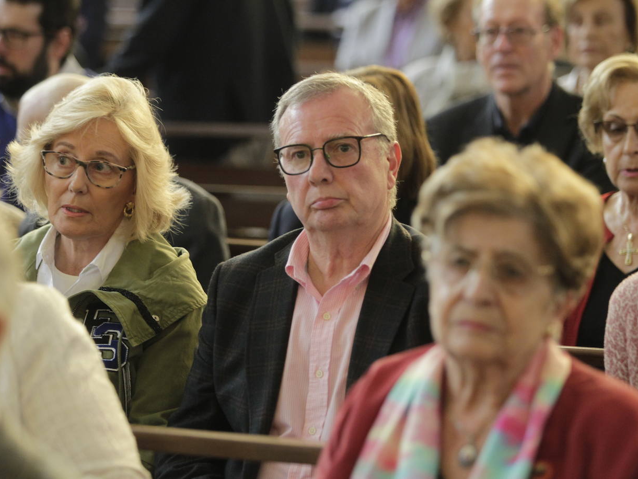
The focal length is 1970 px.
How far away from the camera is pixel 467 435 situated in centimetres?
296

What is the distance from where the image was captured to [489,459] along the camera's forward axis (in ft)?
9.18

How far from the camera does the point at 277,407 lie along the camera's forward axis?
4278 millimetres

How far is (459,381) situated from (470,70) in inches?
234

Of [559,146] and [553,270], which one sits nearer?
[553,270]

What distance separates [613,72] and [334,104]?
1319mm

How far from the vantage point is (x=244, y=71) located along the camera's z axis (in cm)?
990

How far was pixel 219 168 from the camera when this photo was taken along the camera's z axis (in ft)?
34.0

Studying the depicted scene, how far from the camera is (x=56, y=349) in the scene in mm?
3310

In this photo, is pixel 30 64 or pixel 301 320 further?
pixel 30 64

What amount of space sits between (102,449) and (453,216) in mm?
800

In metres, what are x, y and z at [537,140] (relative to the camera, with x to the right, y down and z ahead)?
(0.78, -0.35, 7.00)

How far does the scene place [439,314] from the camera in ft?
9.63

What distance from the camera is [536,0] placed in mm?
7354

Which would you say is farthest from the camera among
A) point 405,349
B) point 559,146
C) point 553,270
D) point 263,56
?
point 263,56

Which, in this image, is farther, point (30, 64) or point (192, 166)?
point (192, 166)

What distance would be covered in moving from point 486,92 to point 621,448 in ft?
20.5

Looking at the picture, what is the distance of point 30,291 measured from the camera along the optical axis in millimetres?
3370

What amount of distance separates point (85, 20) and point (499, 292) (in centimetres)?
1073

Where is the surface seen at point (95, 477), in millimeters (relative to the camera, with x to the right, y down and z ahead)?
(-370, 393, 3258)

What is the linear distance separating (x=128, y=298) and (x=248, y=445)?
120 centimetres

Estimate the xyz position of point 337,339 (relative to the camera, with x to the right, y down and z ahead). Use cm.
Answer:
(4, 22, 430)

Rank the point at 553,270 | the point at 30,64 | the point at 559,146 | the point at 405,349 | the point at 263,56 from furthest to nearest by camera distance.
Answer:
the point at 263,56 → the point at 30,64 → the point at 559,146 → the point at 405,349 → the point at 553,270
